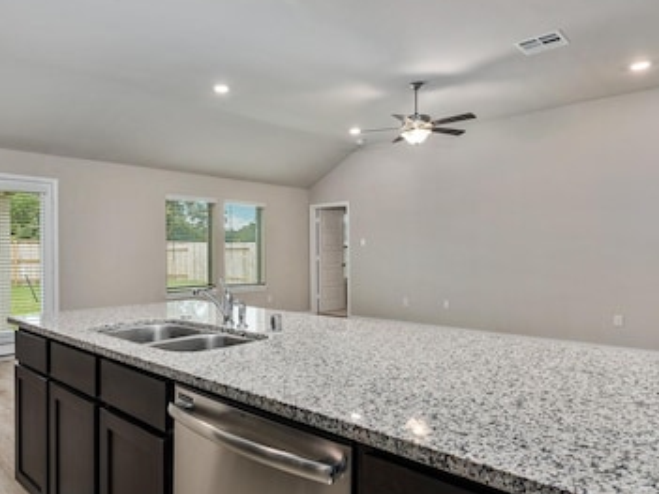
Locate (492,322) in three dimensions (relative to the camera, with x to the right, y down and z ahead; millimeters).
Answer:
(2116, 1001, 6713)

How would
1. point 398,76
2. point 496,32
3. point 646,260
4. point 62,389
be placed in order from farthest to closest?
point 646,260 → point 398,76 → point 496,32 → point 62,389

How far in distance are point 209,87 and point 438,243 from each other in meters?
3.96

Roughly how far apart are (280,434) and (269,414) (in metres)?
0.08

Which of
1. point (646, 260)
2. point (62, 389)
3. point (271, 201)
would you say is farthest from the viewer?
point (271, 201)

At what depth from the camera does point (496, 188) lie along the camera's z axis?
669 cm

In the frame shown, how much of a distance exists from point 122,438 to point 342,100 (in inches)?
182

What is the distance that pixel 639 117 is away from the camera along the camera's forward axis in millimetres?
5677

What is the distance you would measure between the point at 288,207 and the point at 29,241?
432cm

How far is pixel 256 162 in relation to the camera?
739cm

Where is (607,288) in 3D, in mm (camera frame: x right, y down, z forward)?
(3116, 477, 5899)

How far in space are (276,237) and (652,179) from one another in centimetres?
524

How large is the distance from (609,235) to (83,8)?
5.69m

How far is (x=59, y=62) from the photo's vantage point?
4081 mm

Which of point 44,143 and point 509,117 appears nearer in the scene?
point 44,143

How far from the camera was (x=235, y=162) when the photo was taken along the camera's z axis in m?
7.20

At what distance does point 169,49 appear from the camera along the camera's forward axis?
12.7 feet

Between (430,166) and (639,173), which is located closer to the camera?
(639,173)

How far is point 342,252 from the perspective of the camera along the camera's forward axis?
32.1ft

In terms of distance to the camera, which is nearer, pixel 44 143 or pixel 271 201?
pixel 44 143

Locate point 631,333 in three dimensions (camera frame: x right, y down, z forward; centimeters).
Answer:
(329, 96, 574)

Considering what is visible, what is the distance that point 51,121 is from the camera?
492 centimetres

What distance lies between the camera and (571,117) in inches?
240
